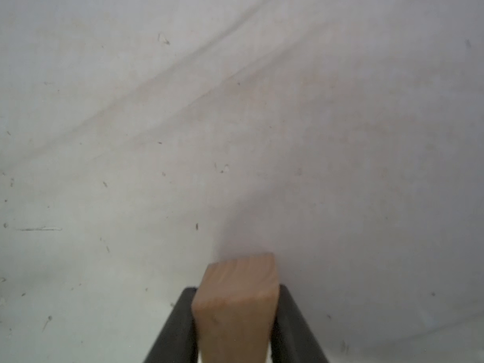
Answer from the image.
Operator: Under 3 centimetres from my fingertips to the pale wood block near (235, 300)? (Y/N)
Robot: Y
